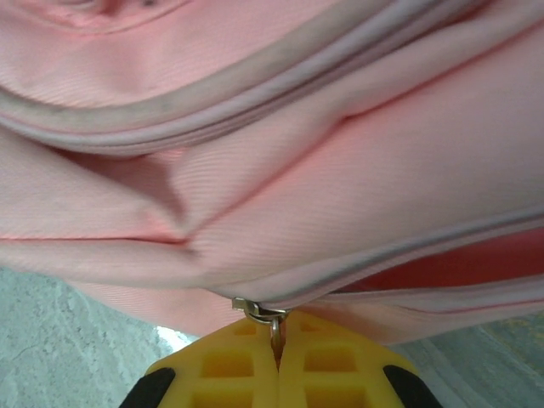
The z-distance from the camera to point (176, 237) is 7.1 centimetres.
Point (329, 252) and point (119, 371) sit about 11.7 centimetres from each other.
When point (119, 371) and point (329, 252) are compared by camera distance, the farther is point (119, 371).
The camera sees point (172, 231) at a depth of 7.1 centimetres.
The depth at point (287, 348) is 7.0 centimetres.
The camera is separated from point (303, 172) by 6.7 centimetres.
The distance between the camera and point (326, 320) comes out to 8.6 centimetres.
